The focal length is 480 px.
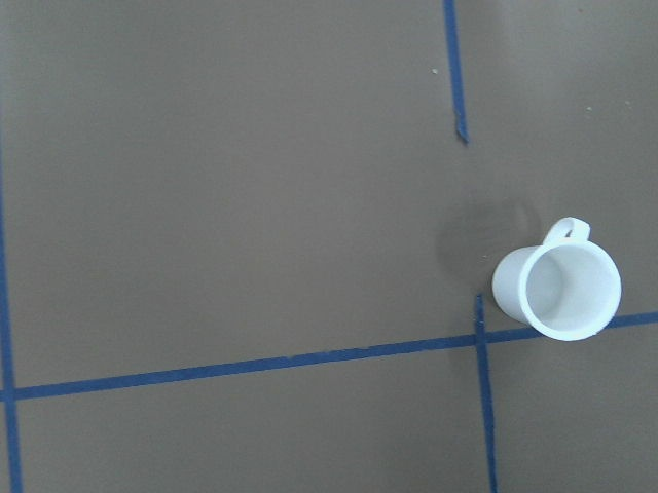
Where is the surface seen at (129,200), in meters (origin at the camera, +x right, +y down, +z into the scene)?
(-0.162, -0.039, 0.388)

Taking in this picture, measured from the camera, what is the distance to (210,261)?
1.286 ft

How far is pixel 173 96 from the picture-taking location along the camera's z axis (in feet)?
1.272

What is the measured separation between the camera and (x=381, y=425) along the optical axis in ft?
1.307

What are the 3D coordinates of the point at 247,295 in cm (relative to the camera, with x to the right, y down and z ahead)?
(-6.7, 3.9, 39.4)

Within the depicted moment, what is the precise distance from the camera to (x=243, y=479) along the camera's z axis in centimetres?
39.7

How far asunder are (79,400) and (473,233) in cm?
35.4

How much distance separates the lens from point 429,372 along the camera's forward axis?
39.9cm

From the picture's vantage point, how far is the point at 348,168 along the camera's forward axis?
0.394m

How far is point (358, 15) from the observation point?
39.2 centimetres

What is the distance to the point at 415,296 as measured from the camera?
1.304 feet

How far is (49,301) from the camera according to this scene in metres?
0.389

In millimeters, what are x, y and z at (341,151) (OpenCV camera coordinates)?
(11, -80, 393)

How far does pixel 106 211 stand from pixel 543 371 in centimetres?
38.6

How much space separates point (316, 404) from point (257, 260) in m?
0.129

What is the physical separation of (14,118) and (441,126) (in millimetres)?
347

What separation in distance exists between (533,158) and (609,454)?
261mm

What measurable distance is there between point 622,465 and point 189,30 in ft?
1.691
